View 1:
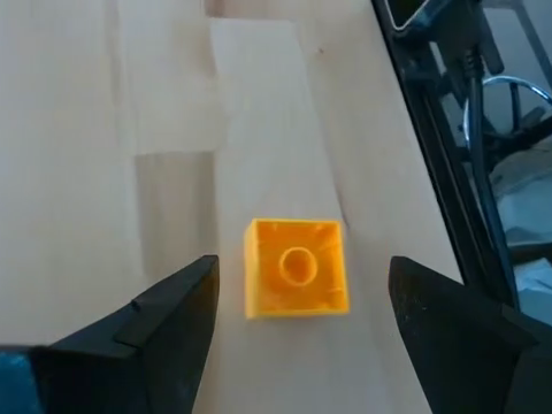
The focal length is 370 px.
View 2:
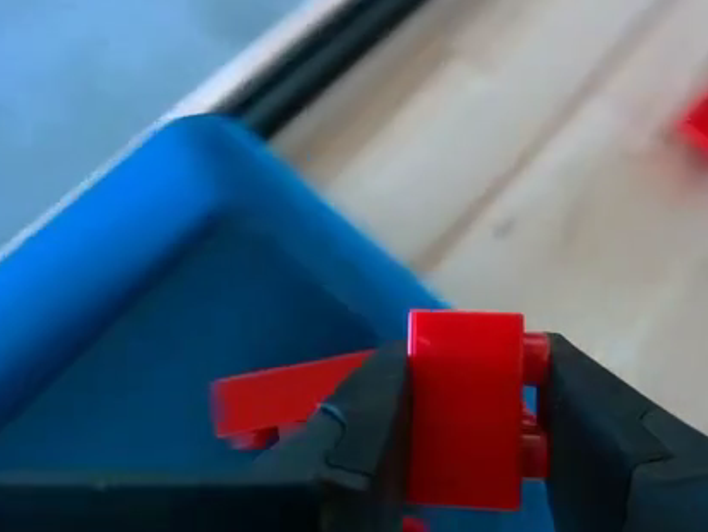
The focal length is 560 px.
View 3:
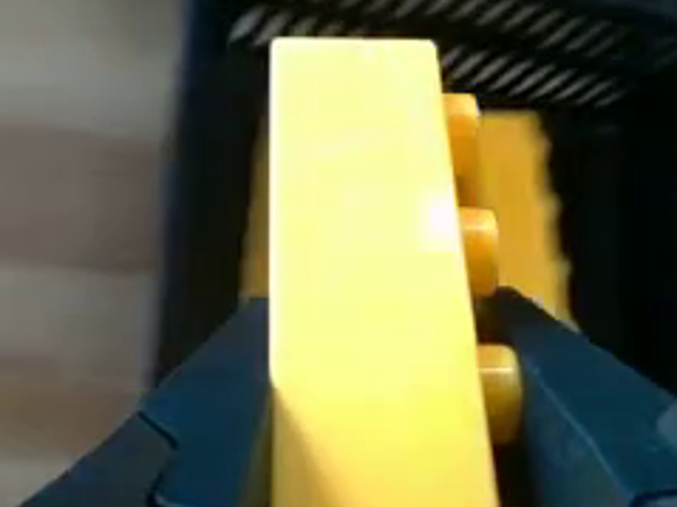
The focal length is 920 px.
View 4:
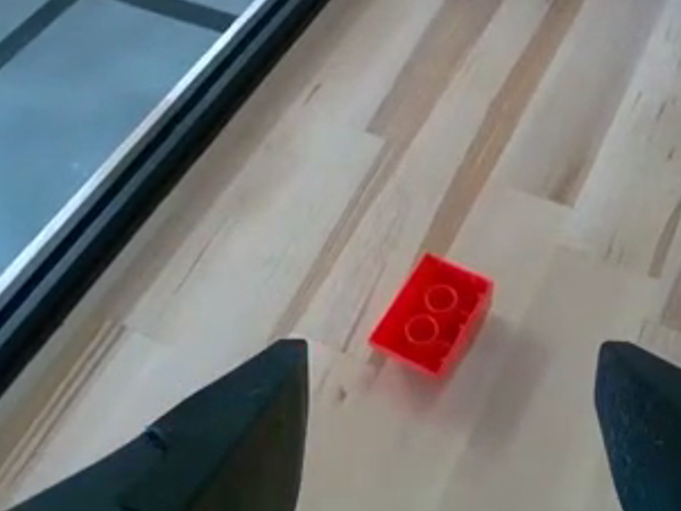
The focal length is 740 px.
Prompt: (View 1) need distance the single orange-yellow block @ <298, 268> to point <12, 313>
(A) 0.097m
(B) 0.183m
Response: A

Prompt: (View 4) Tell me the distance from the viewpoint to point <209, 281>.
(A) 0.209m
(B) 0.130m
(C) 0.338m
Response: C

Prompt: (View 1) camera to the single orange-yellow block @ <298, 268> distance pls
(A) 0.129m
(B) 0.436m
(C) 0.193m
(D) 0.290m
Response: A

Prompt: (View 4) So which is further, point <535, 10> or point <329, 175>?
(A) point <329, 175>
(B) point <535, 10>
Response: B

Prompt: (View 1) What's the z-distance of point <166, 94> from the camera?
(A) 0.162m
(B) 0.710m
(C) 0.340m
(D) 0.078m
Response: A

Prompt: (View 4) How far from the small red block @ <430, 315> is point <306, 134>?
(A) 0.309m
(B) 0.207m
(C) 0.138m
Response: C

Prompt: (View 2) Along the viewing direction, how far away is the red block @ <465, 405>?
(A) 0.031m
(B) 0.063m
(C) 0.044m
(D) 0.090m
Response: D

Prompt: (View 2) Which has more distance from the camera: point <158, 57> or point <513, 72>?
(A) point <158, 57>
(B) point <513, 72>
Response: A

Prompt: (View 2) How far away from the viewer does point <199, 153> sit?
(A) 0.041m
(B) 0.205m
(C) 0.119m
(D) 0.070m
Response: B

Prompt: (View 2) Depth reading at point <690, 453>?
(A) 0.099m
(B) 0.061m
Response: B

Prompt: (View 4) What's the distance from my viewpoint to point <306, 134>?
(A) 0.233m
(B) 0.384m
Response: B

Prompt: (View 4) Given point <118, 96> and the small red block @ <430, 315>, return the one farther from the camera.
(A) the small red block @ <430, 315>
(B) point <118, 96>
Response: B

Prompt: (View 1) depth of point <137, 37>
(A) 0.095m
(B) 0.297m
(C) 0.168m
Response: C

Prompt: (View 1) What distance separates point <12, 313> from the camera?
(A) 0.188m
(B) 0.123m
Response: B

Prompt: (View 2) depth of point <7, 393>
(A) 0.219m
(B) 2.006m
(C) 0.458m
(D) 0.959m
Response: A

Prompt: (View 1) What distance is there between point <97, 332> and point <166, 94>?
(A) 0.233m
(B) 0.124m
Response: B

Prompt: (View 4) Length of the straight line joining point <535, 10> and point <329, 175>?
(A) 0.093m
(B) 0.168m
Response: B

